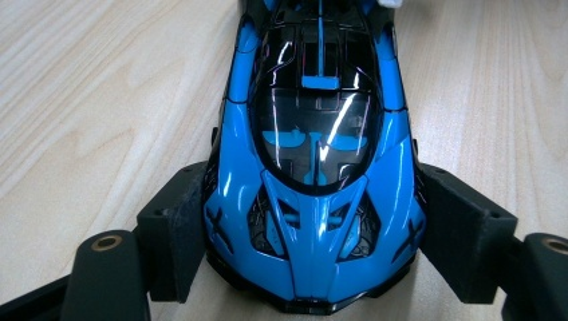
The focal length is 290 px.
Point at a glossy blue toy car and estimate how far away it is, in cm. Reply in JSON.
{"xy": [314, 220], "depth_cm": 7.3}
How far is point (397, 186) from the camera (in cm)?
7.7
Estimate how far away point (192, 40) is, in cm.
14.3
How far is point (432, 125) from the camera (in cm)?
12.5
